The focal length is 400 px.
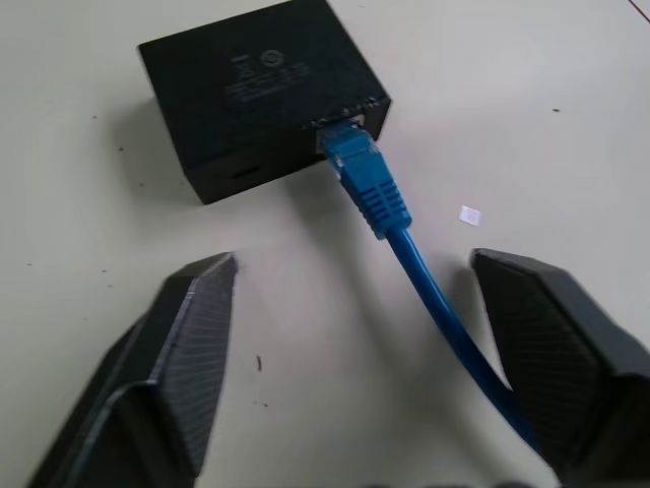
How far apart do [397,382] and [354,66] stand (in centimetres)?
8.1

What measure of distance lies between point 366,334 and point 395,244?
24 millimetres

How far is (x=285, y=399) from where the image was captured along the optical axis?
3.66 inches

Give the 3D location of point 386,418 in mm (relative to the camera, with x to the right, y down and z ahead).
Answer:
(15, 40, 92)

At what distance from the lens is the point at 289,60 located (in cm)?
10.5

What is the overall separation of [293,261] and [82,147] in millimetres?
71

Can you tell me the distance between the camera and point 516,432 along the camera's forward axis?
0.081 m

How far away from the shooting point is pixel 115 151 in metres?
0.116

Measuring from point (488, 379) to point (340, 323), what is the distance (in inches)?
1.40

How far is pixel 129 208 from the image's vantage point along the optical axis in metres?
0.110

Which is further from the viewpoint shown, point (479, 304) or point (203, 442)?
point (479, 304)

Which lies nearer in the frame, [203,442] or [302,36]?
[203,442]

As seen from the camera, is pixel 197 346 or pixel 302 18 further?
pixel 302 18

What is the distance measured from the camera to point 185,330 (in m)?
0.067

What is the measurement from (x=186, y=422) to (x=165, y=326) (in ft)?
0.052

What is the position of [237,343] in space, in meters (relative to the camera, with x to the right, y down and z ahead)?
(-0.020, 0.024, 0.098)

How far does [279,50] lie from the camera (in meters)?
0.107

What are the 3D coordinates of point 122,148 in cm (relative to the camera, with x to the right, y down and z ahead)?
(-5.8, -2.8, 11.7)

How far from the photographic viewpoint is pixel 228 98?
0.100 meters

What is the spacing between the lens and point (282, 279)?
10.5 cm

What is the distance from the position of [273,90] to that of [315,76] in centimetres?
1.2
